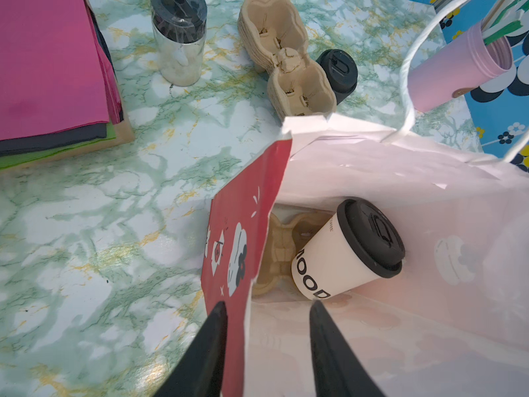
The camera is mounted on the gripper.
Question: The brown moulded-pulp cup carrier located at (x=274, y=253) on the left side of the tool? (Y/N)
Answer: N

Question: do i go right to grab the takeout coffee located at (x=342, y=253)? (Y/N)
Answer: Y

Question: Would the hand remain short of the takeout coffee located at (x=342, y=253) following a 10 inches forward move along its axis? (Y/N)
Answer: N

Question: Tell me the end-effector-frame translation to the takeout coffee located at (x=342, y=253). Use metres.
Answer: right 0.080 / down 0.078 / forward 0.115

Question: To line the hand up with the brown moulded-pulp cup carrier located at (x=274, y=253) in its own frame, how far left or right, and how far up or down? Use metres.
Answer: right 0.013 / down 0.134

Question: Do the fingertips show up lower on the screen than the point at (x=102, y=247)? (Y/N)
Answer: Y

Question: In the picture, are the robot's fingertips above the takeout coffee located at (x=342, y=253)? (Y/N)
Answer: N

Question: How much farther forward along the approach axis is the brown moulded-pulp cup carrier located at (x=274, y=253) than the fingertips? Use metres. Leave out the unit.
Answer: 0.176

